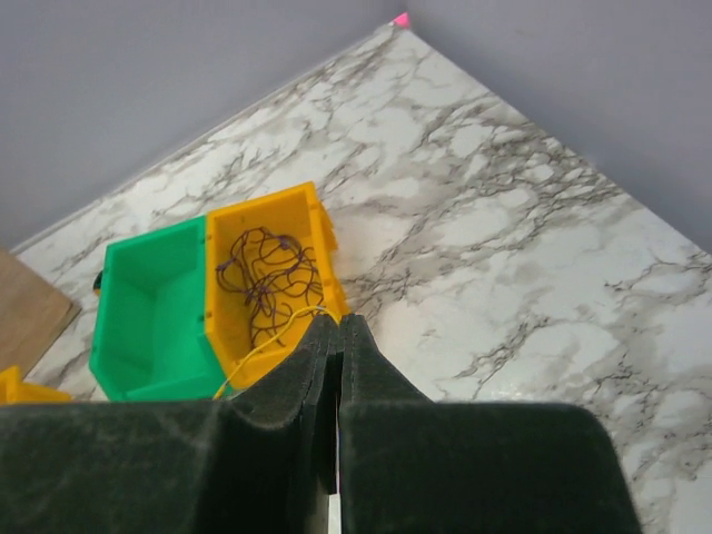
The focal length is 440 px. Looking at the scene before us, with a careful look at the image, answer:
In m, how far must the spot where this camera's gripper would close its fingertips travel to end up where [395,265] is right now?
0.32

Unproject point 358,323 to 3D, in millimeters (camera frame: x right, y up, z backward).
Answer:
(0, -16, -132)

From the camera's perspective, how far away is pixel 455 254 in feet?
1.49

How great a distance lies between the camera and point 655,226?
41.6 centimetres

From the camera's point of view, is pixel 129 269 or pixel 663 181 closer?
pixel 663 181

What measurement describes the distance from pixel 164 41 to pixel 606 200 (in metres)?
0.56

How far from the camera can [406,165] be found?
53.1 centimetres

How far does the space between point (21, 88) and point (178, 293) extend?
1.025 feet

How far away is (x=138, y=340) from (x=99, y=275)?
119 millimetres

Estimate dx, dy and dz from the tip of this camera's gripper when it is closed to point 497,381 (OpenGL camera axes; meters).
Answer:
(0.129, -0.079, -0.235)

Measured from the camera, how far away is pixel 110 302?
17.49 inches

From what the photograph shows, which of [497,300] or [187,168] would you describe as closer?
[497,300]

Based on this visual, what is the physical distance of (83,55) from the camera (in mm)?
527

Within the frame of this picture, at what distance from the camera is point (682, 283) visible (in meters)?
0.39

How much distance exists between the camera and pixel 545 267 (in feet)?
1.39

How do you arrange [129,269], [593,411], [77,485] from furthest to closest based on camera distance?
[129,269]
[593,411]
[77,485]

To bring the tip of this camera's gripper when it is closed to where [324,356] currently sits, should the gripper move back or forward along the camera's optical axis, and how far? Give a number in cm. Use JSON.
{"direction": "back", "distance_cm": 4.6}

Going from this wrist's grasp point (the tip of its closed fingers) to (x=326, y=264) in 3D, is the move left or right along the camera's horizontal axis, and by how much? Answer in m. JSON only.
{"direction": "left", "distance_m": 0.023}

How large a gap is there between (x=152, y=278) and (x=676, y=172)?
567 mm

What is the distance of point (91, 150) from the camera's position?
24.04 inches

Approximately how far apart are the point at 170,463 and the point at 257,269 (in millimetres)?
471

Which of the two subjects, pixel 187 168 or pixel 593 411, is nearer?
pixel 593 411

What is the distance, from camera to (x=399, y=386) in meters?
0.09

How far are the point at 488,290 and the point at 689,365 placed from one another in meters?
0.17

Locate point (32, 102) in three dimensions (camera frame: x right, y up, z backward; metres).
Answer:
(-0.406, 0.207, -0.537)

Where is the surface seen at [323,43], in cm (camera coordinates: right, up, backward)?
(-5.5, 34.5, -66.5)

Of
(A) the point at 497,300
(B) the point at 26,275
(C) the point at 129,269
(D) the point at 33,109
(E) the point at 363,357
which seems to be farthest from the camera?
(B) the point at 26,275
